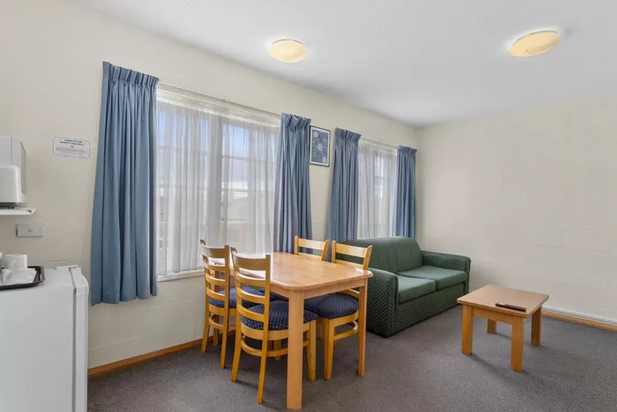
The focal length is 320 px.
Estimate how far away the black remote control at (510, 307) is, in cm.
262.4
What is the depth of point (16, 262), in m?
1.79
